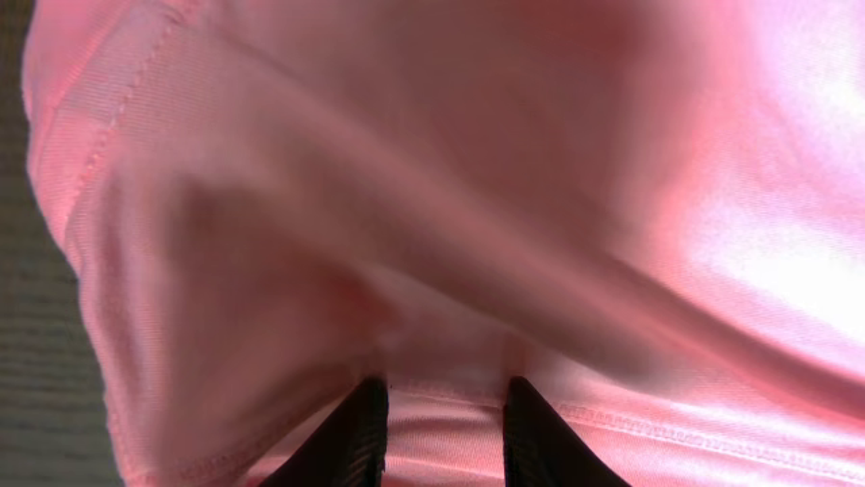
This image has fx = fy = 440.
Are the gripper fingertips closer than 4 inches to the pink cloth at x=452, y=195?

Yep.

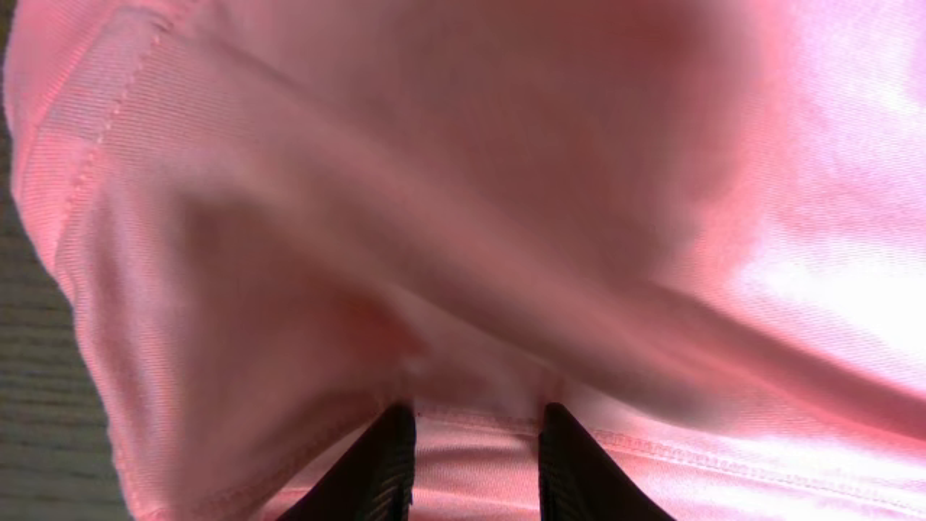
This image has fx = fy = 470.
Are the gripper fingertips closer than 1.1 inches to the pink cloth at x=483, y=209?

Nope.

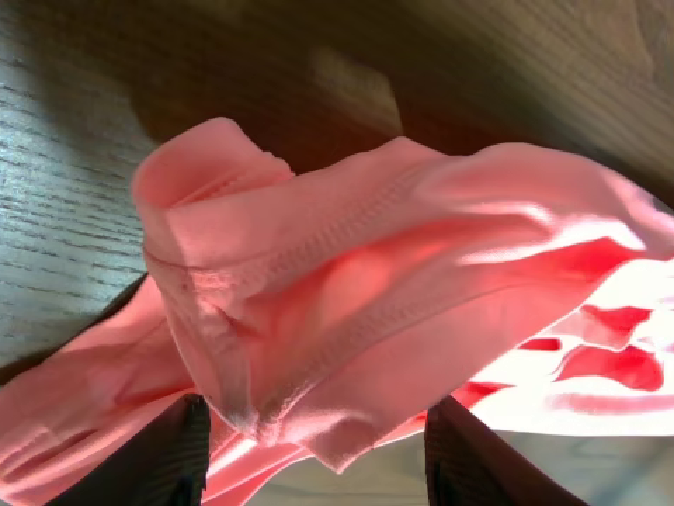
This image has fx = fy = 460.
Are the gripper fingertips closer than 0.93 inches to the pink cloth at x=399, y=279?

Nope.

